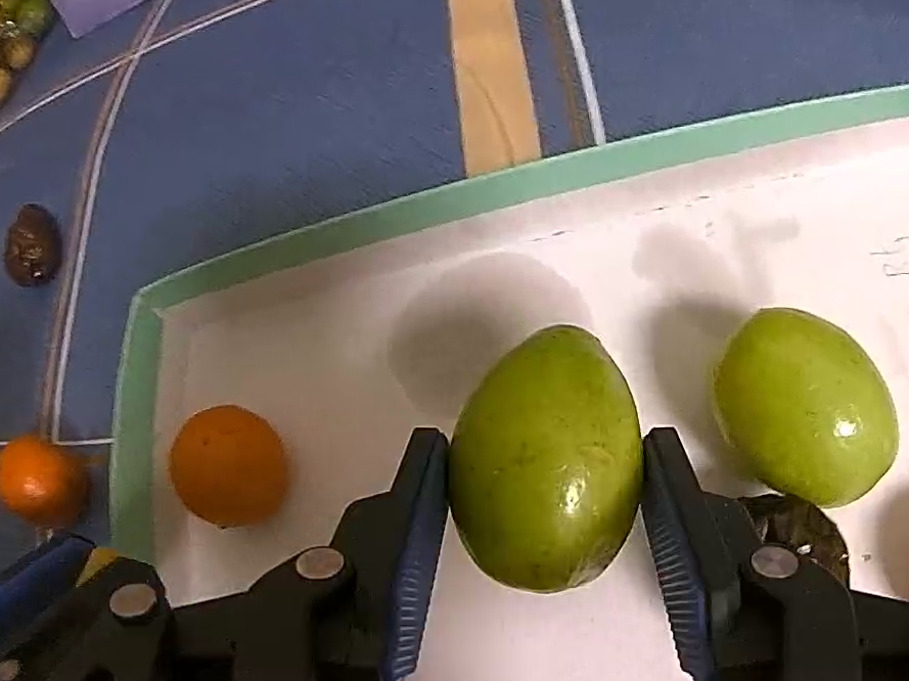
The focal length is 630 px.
If this photo were rotated 90 degrees counterclockwise, would the dark wrinkled fruit at x=32, y=253 end up nearer the bottom or top?
A. bottom B. top
A.
If a sheet were pulled sideways across the picture so it covered the brown fruit at x=225, y=460 before the green fruit at x=543, y=447, which side would it come from, right or left?
A. left B. right
A.
To shift a digital zoom from framing the dark wrinkled fruit at x=32, y=253 to framing the brown fruit at x=225, y=460, which horizontal direction must the view pan in the image, left or right?
A. right B. left
A.
If the brown fruit at x=225, y=460 were put where the green fruit at x=543, y=447 is and the green fruit at x=543, y=447 where the brown fruit at x=225, y=460 is, would the green fruit at x=543, y=447 be moving away from the camera?
A. no B. yes
B.
